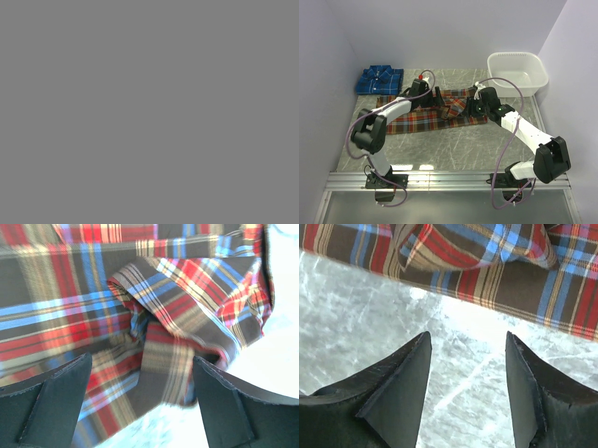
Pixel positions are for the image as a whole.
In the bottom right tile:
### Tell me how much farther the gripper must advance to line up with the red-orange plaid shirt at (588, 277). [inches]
The red-orange plaid shirt at (588, 277): 3.4 inches.

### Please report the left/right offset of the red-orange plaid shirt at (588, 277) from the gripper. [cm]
Maybe 9.6 centimeters to the right.

